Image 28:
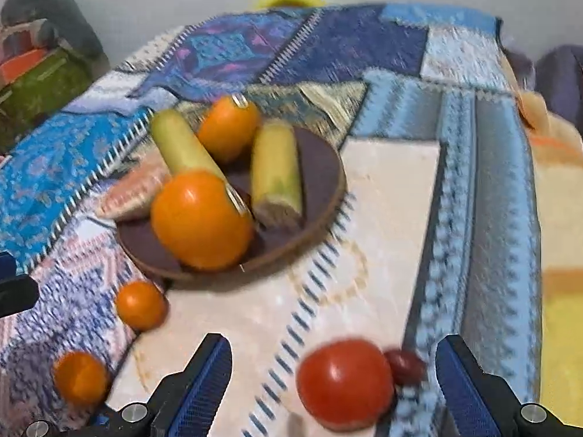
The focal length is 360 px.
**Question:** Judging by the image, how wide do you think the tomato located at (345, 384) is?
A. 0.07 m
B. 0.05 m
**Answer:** B. 0.05 m

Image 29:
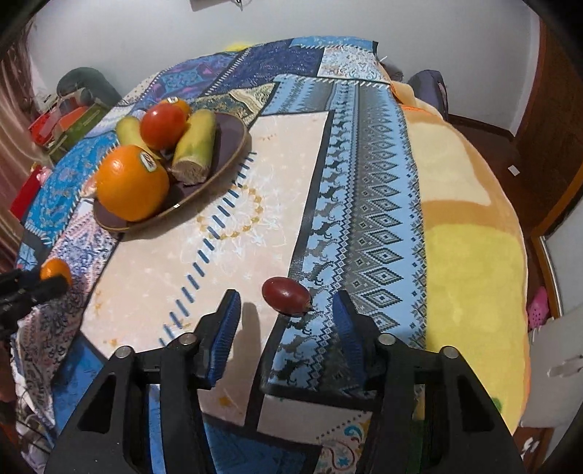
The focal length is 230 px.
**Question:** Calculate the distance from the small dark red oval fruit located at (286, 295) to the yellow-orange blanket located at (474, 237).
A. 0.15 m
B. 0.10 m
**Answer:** A. 0.15 m

